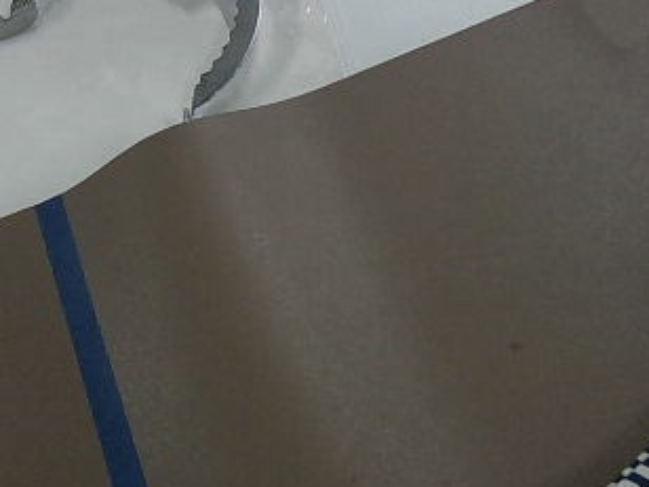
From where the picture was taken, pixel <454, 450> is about twenty-eight centimetres away.
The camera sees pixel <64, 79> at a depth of fifty centimetres.
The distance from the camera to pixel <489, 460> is twenty-eight centimetres.
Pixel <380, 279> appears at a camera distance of thirty-one centimetres.
